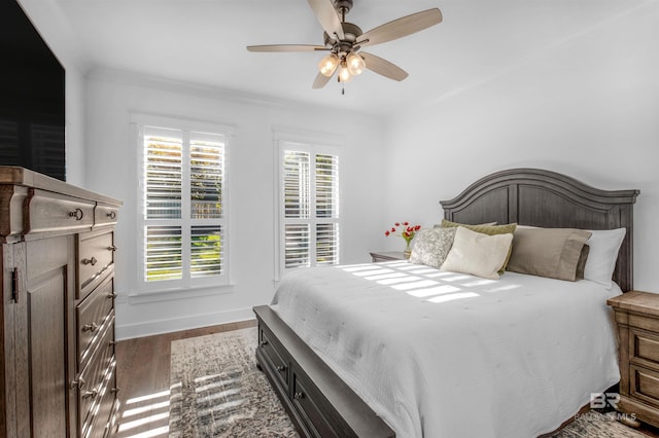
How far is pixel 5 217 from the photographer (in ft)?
2.15

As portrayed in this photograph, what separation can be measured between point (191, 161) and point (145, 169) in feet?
1.51

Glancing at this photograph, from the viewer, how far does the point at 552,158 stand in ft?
9.39

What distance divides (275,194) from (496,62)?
282 centimetres

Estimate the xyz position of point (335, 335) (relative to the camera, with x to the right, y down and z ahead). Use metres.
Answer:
(0.03, 0.64, 1.74)

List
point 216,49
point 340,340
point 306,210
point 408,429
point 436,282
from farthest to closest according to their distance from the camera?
1. point 306,210
2. point 216,49
3. point 436,282
4. point 340,340
5. point 408,429

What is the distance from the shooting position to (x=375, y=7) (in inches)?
89.3

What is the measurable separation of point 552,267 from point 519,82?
74.3 inches

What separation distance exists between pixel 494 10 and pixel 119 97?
3.55 metres

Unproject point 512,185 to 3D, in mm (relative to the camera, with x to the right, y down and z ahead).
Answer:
(1782, -326, 3094)

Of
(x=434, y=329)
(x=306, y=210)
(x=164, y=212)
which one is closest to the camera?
(x=434, y=329)

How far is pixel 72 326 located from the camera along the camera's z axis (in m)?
1.10

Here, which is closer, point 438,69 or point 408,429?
point 408,429

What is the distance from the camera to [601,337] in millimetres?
1974

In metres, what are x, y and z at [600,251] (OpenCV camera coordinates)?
(1.96, 0.23, 2.29)

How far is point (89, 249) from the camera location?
1308 mm

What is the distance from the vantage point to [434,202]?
13.5 ft

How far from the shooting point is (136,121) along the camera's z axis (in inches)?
132

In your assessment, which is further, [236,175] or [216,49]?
[236,175]

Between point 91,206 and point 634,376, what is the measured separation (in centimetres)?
308

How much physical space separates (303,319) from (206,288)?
6.61 feet

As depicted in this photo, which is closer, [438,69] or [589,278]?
[589,278]

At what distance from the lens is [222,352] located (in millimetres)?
2957
